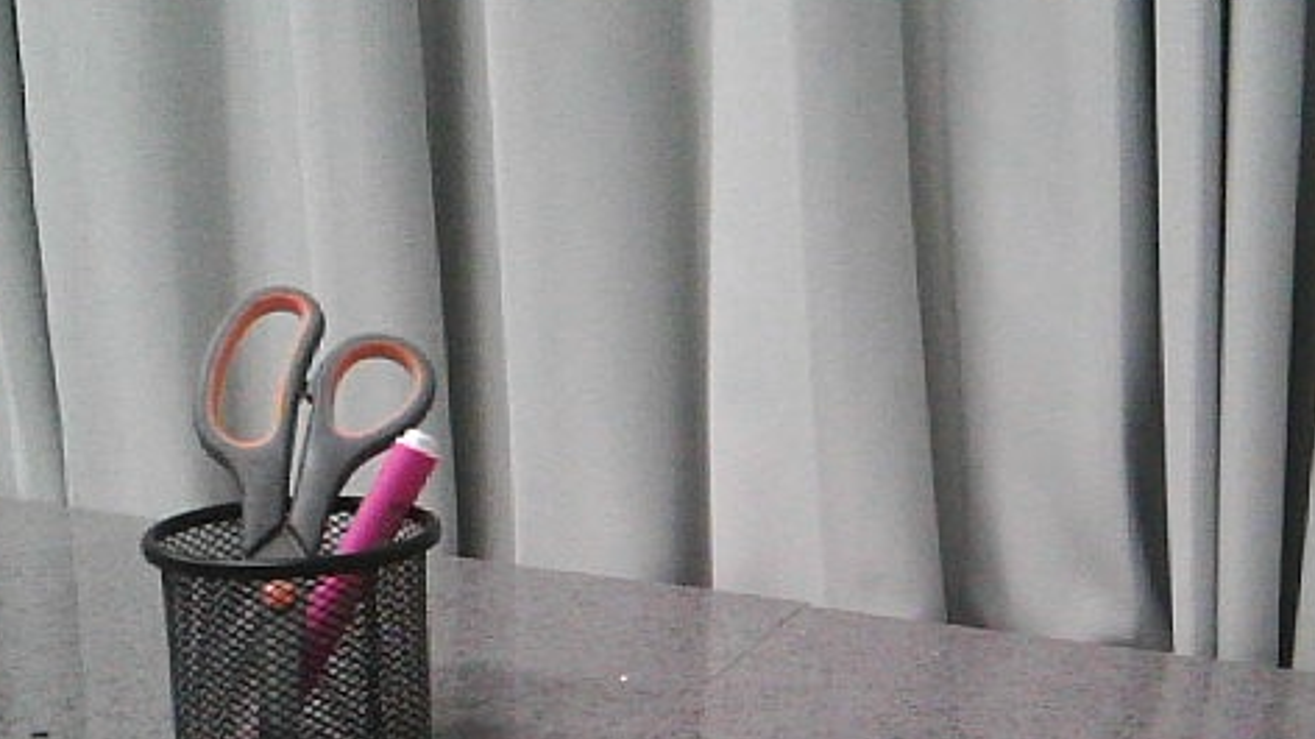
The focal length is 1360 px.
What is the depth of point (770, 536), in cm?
72.7
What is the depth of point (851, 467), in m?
0.70
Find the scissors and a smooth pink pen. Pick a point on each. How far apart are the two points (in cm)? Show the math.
Scissors: at (282, 525), depth ~ 47.1 cm
Smooth pink pen: at (413, 455), depth ~ 46.5 cm
Offset across the image ~ 5.2 cm
Depth offset = 47.1 - 46.5 = 0.6 cm
Straight-line distance = sqrt(offset across the image**2 + depth offset**2) = sqrt(5.2**2 + 0.6**2) = 5.2 cm
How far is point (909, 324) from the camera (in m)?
0.69
